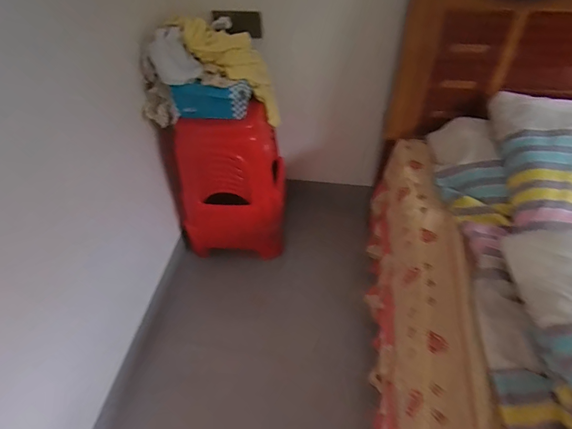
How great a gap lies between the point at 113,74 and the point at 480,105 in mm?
1319

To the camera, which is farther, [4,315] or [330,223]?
[330,223]

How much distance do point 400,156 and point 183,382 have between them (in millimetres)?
1174

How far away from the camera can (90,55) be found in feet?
4.12

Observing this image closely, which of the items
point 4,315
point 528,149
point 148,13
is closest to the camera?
point 4,315

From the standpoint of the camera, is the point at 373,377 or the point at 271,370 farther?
the point at 271,370

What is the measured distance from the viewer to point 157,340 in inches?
53.98

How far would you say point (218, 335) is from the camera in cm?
154.4

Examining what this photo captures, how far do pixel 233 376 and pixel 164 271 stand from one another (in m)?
0.54

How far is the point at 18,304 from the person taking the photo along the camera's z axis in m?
0.76

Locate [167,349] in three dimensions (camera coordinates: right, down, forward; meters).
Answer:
(-0.454, 0.521, 1.393)

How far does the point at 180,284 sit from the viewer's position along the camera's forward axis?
58.65 inches

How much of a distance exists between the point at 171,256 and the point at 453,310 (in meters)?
1.00

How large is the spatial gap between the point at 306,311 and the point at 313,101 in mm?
942

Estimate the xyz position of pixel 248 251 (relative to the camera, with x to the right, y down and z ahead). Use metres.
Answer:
(-0.169, 0.169, 1.653)

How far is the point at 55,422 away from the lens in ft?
3.02

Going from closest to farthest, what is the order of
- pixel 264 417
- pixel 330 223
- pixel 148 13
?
pixel 148 13 → pixel 264 417 → pixel 330 223

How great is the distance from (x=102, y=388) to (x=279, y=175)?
36.38 inches

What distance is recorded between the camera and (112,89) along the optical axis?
1.41 m

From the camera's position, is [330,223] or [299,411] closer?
[299,411]

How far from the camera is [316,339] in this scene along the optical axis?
159.6 centimetres

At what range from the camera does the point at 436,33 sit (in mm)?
1053

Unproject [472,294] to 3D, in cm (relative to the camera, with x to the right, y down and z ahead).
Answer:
(43.0, 18.4, 83.3)
